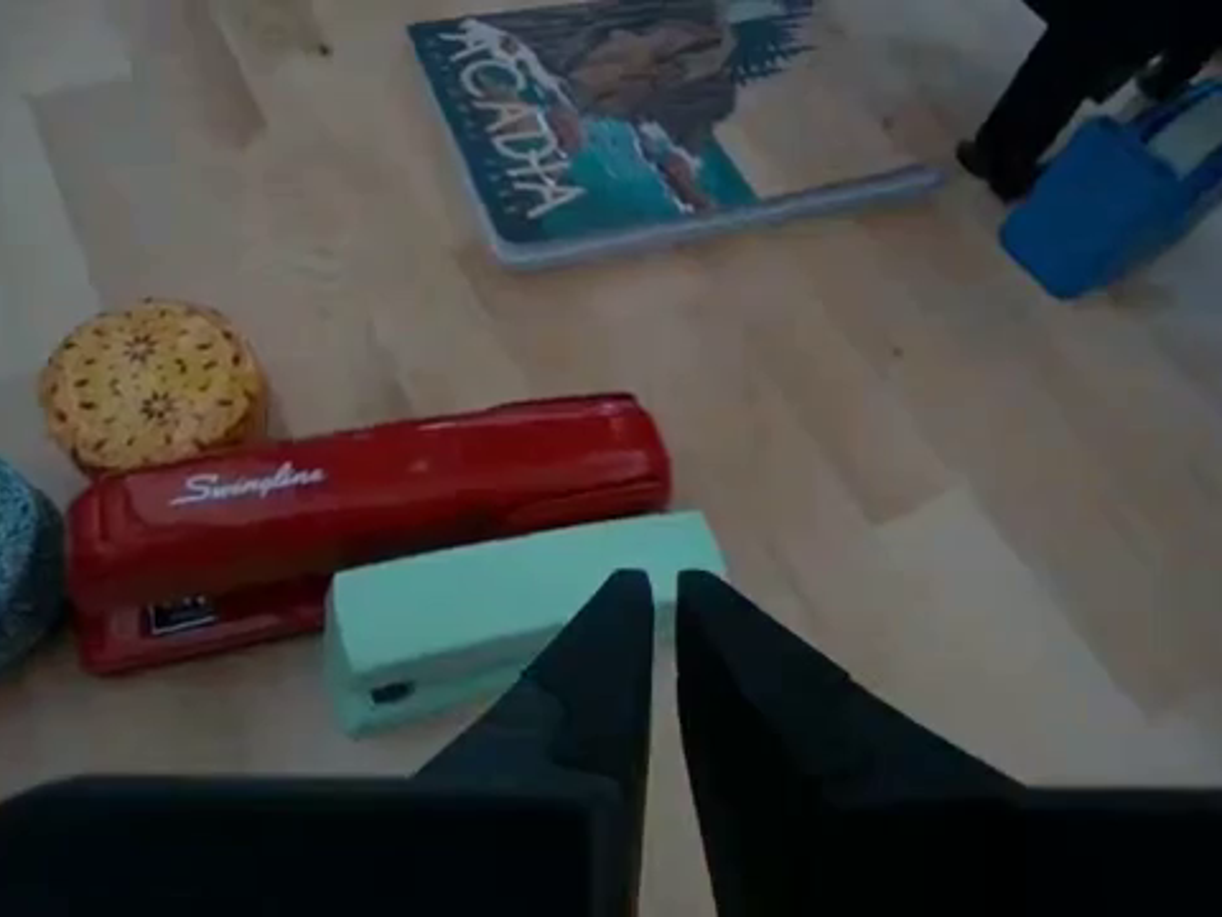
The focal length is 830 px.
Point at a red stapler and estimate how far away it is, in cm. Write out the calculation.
Location: (212, 538)
Edges: (70, 583), (668, 458)
Apparent size = √((668 − 70)² + (583 − 458)²) = 611 px
Actual size ≈ 16.8 cm
Distance = focal length × actual size ÷ apparent size = 830 × 16.8 ÷ 611 = 22.8 cm
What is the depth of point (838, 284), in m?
0.36
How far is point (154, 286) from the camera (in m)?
0.31
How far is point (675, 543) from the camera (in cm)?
25.1
